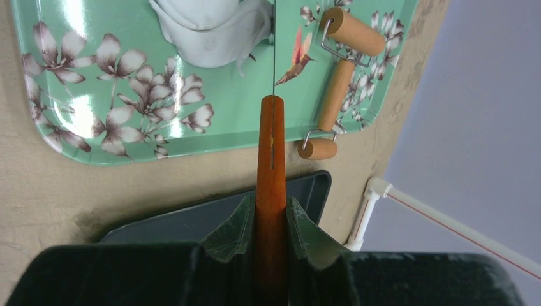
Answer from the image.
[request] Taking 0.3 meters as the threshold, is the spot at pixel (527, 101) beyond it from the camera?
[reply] yes
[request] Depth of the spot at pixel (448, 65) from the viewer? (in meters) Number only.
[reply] 0.555
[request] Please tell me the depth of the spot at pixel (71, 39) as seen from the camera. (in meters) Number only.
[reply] 0.177
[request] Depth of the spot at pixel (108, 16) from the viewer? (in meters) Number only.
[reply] 0.185
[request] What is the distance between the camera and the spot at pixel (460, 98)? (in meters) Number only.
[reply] 0.546
